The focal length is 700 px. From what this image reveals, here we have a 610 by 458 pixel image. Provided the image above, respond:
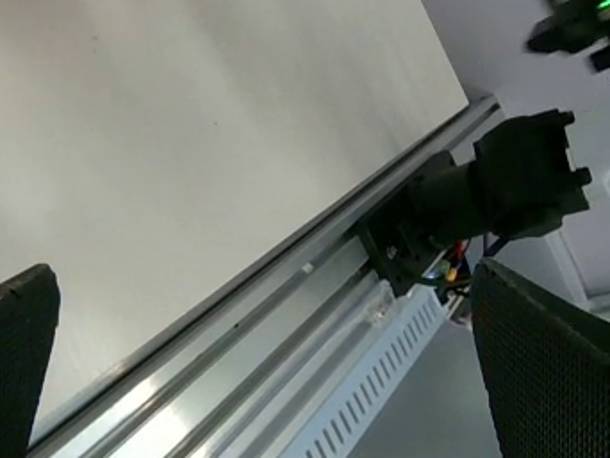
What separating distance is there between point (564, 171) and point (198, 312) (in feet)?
0.960

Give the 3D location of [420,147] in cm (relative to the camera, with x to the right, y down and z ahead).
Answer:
(11.2, -8.1, 69.1)

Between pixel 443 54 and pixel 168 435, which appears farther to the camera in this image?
pixel 443 54

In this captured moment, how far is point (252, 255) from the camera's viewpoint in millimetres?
462

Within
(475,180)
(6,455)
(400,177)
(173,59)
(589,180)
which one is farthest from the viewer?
(400,177)

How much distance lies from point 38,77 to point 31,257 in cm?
10.1

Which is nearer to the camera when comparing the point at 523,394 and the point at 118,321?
the point at 523,394

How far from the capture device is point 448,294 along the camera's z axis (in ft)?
2.095

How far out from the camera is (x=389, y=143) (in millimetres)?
641

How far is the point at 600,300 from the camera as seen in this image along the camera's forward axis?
2.959ft

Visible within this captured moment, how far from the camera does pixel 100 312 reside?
36.0cm

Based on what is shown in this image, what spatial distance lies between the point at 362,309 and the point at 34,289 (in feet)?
1.355

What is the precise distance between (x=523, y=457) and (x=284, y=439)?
1.083ft

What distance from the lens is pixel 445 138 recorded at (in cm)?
73.1

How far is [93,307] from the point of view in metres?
0.358

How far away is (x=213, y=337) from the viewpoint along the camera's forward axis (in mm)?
416

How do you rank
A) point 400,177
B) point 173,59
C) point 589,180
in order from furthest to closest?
1. point 400,177
2. point 589,180
3. point 173,59

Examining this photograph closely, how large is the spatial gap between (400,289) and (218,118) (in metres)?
0.208

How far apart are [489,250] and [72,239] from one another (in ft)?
1.511

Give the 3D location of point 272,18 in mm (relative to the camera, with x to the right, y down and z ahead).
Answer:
(-27, -169, 551)

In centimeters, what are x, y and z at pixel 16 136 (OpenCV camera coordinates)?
(-14.8, -4.7, 34.7)

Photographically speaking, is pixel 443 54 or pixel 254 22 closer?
pixel 254 22

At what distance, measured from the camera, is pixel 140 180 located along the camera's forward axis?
0.402m
